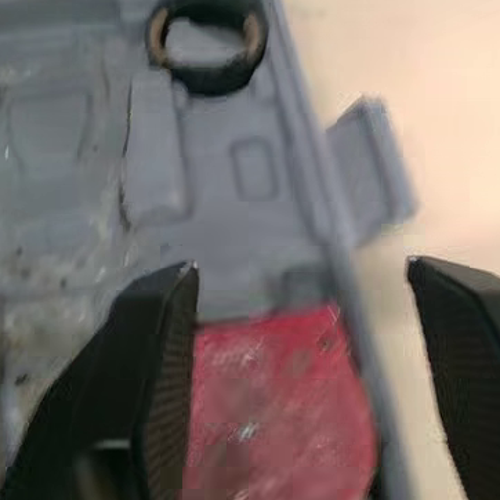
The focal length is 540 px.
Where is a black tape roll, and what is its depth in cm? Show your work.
Location: (225, 6)
Endpoints: (147, 40), (267, 40)
Size in the image = 267 - 147 = 120 px
True size: about 4.3 cm
Depth = focal length * true size / size in the image = 540 * 4.3 / 120 = 19.4 cm
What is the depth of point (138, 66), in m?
0.20
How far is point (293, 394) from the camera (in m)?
0.14
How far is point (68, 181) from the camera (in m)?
0.18
